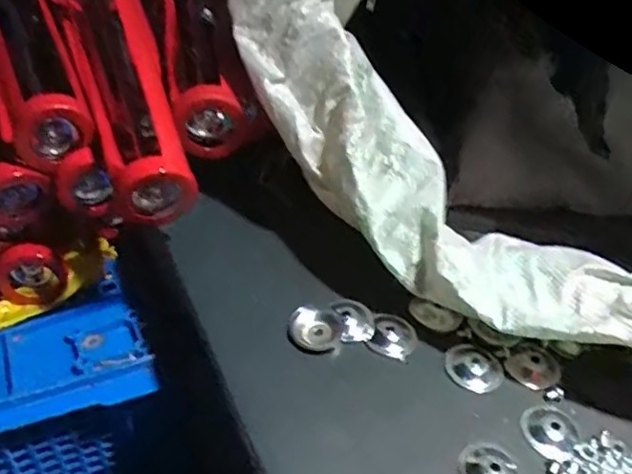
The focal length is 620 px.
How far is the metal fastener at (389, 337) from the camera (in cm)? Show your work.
Endpoints: (374, 330), (417, 343)
Real span ≈ 2.8 cm
Apparent span = √((417 − 374)² + (343 − 330)²) = 45 px
Distance = focal length × real span / apparent span = 620 × 2.8 / 45 = 38.6 cm
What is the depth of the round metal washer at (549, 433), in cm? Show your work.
Endpoints: (522, 414), (573, 447)
Real span ≈ 3.4 cm
Apparent span = √((573 − 522)² + (447 − 414)²) = 61 px
Distance = focal length × real span / apparent span = 620 × 3.4 / 61 = 34.6 cm
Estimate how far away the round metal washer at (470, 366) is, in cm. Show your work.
Endpoints: (444, 356), (502, 380)
Real span ≈ 3.8 cm
Apparent span = √((502 − 444)² + (380 − 356)²) = 63 px
Distance = focal length × real span / apparent span = 620 × 3.8 / 63 = 37.4 cm
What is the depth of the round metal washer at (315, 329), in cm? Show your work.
Endpoints: (287, 330), (342, 330)
Real span ≈ 3.4 cm
Apparent span = 342 − 287 = 55 px
Distance = focal length × real span / apparent span = 620 × 3.4 / 55 = 38.3 cm
